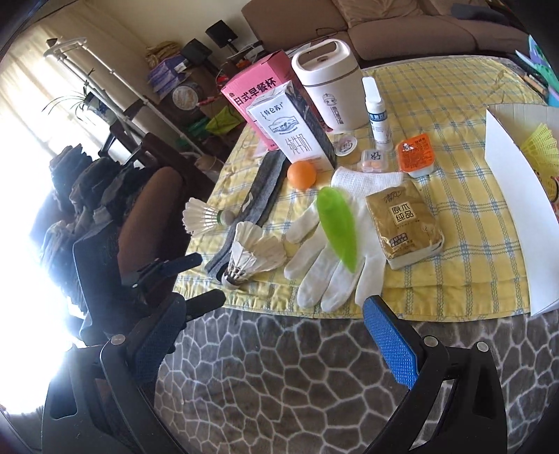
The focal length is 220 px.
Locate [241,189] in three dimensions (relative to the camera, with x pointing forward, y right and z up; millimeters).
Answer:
(385, -59, 78)

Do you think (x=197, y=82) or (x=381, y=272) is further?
(x=197, y=82)

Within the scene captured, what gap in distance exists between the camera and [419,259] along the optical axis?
0.154m

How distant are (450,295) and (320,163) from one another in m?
0.225

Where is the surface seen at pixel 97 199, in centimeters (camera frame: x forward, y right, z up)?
(69.1, -76.8, 13.9)

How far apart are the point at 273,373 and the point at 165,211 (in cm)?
76.4

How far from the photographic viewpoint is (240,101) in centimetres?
30.8

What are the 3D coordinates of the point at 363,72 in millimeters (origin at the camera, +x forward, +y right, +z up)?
(385, 218, 390)

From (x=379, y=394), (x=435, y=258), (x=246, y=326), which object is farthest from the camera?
(x=246, y=326)

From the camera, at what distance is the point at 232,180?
1.377ft

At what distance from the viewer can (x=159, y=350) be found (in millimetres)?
70

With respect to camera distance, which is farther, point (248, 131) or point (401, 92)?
point (248, 131)

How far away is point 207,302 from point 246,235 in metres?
0.084

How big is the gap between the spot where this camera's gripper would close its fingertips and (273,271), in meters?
0.120

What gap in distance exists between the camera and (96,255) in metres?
0.135

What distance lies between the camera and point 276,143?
26.6 cm

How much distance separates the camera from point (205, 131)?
1.392 metres

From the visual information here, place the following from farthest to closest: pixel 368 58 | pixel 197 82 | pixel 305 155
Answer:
pixel 197 82 > pixel 368 58 > pixel 305 155

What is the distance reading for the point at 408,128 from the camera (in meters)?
0.240

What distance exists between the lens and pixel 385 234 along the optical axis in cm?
16.7

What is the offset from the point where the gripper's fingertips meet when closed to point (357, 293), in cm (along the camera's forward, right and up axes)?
(4.2, 7.1, -1.7)

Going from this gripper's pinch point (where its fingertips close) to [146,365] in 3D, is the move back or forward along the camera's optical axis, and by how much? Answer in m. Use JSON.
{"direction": "back", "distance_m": 0.071}

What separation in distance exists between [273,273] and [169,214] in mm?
696

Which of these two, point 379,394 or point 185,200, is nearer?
point 379,394

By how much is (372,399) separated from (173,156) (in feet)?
3.299

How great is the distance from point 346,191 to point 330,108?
5.43 inches

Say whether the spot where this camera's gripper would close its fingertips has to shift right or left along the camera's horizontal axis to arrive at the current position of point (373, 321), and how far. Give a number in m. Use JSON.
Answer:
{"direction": "right", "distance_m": 0.048}
